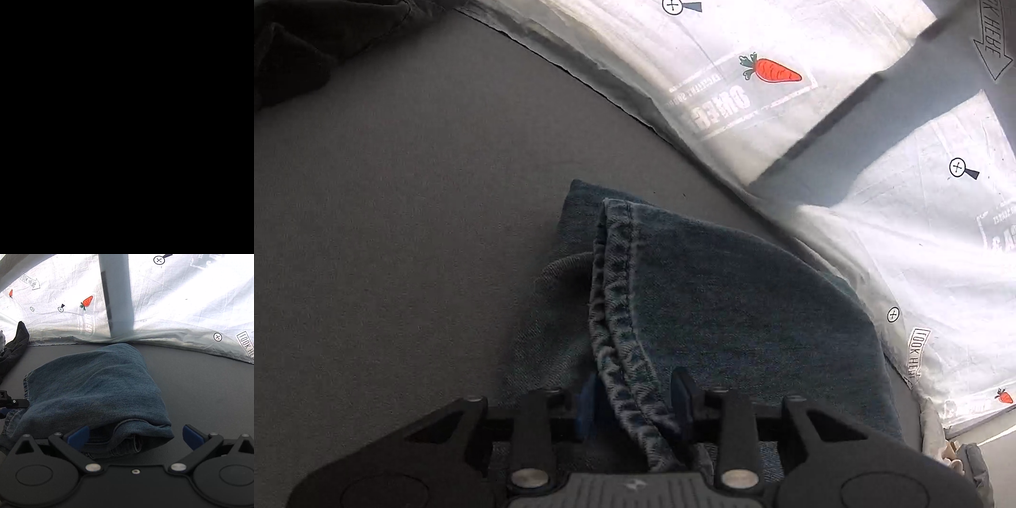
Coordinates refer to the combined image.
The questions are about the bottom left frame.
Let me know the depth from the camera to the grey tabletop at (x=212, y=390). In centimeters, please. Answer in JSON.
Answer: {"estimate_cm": 28.2}
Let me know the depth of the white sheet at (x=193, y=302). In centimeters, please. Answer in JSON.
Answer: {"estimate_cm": 33.4}
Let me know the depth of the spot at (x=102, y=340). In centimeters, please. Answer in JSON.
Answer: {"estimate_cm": 47.9}
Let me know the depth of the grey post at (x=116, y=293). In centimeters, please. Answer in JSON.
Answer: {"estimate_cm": 36.9}
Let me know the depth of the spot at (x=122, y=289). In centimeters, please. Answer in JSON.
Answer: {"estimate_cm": 35.6}
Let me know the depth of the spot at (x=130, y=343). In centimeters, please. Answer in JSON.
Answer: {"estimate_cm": 47.0}
